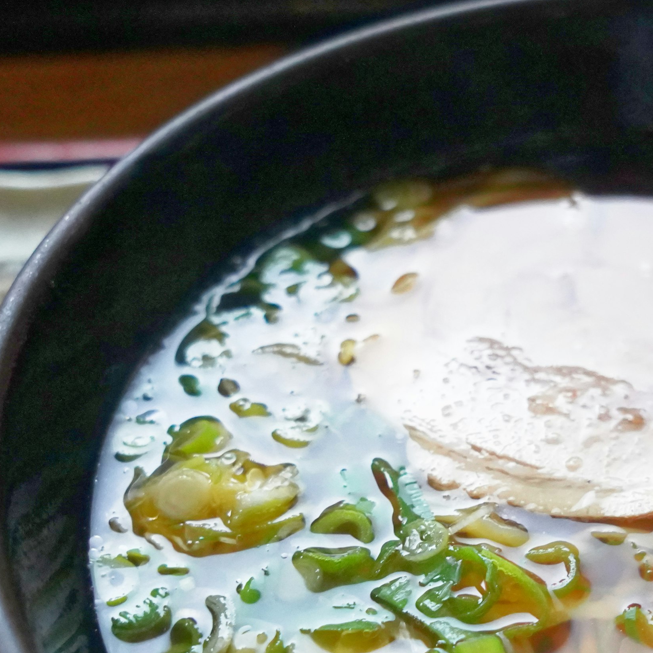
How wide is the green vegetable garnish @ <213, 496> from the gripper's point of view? Roughly 2.5 cm
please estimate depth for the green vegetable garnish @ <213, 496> Roughly 22.8 cm
